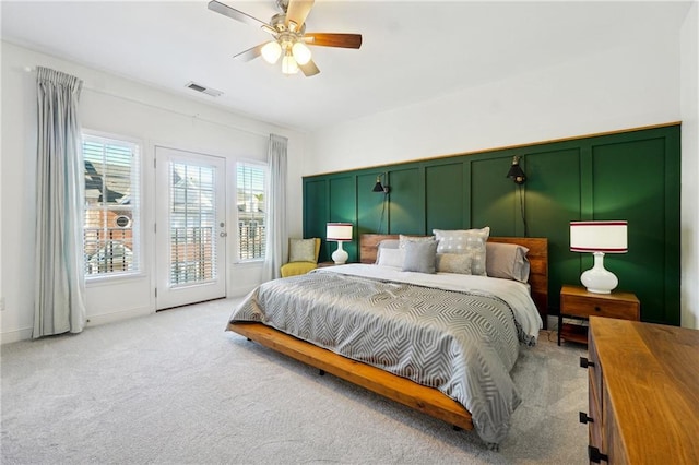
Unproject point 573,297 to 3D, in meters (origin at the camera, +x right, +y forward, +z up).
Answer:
(2.01, 2.74, -0.58)

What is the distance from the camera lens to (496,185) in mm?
3686

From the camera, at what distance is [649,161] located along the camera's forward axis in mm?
2871

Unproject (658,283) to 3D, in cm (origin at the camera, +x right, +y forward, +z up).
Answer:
(286, 284, -47)

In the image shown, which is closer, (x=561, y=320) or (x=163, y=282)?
(x=561, y=320)

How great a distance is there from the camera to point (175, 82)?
145 inches

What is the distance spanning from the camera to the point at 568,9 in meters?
2.43

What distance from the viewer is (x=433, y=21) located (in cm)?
255

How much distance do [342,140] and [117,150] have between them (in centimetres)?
315

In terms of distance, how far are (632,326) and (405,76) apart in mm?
3215

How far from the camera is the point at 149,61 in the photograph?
10.5ft

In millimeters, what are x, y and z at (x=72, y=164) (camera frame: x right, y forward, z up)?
(-2874, 3180, 708)

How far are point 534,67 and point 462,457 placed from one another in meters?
3.70

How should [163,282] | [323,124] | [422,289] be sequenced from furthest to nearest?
[323,124] → [163,282] → [422,289]

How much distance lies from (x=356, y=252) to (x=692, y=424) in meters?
4.50

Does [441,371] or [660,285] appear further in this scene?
[660,285]

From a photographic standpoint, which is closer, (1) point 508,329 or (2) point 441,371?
(2) point 441,371

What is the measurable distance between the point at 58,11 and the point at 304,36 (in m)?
2.05

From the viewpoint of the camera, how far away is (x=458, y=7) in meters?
2.39

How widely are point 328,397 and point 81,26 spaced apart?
145 inches

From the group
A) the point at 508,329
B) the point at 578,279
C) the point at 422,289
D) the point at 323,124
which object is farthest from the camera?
the point at 323,124

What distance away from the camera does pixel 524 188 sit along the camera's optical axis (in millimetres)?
3516

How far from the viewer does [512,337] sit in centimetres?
215
